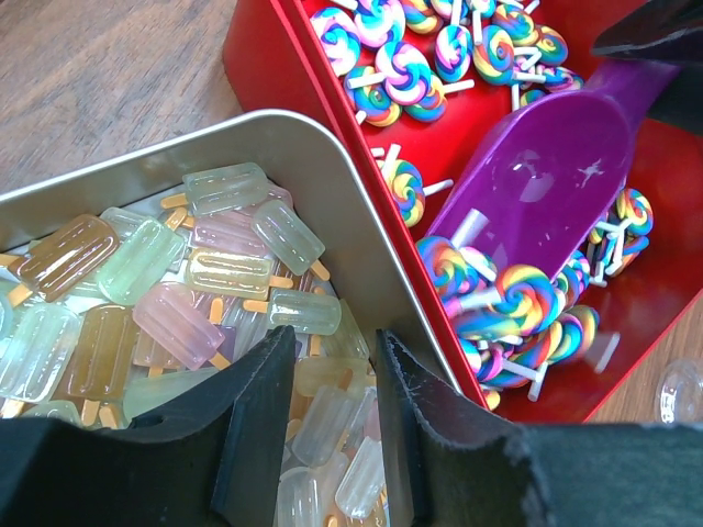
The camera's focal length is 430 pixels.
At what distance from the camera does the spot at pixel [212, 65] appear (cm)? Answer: 15.6 cm.
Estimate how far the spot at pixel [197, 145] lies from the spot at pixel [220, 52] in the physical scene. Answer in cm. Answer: Just about 6.9 cm.
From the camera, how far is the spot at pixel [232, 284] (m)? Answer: It's about 0.141 m away.
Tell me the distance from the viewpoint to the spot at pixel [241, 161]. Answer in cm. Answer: Its depth is about 14.0 cm.
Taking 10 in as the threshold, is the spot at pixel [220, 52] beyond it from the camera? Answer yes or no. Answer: No.
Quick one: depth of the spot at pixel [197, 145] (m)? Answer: That's 0.110 m.
